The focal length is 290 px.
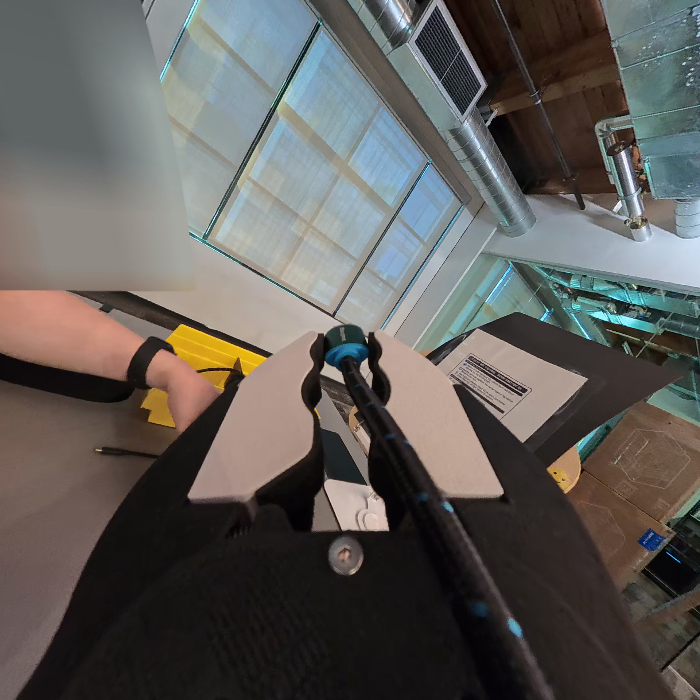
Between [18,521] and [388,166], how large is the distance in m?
3.602

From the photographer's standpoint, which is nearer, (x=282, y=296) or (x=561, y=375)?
(x=561, y=375)

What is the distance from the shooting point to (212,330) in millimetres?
2972

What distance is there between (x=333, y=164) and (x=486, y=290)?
289.2 centimetres

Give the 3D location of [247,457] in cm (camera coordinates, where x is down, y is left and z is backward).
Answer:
(2.6, 2.5, -7.2)

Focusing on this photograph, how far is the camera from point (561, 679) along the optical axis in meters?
0.038

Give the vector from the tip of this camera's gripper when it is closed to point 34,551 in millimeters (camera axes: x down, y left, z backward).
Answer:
(187, 280, -117)

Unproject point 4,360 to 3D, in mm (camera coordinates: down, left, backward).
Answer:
(14, 463, -393)

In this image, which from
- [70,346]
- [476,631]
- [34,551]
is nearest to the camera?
[476,631]

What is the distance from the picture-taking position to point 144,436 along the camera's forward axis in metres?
0.441

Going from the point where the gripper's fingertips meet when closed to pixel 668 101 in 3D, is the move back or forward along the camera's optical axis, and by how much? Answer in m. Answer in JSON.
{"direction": "forward", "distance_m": 1.338}

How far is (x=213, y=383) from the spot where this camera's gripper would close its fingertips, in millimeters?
587

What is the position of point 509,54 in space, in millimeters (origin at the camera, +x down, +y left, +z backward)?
(-2463, -1332, -2448)

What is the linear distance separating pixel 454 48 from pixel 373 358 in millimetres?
2908

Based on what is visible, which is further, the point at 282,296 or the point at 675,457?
the point at 282,296

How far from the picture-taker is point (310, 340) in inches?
4.67

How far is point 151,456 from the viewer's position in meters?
0.414

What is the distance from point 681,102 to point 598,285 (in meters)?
2.147

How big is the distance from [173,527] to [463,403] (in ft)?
0.254

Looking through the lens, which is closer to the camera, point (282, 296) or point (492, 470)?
point (492, 470)

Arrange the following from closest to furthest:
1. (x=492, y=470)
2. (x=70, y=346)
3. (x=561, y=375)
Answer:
1. (x=492, y=470)
2. (x=70, y=346)
3. (x=561, y=375)

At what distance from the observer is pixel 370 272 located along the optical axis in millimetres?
3531

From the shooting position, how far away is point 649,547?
2019mm

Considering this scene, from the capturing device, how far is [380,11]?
191.7cm

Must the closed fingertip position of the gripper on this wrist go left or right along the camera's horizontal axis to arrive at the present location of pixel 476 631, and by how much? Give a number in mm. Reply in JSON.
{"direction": "right", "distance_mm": 20}

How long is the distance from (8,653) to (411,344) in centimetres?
363.6

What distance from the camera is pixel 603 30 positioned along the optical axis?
1.957 m
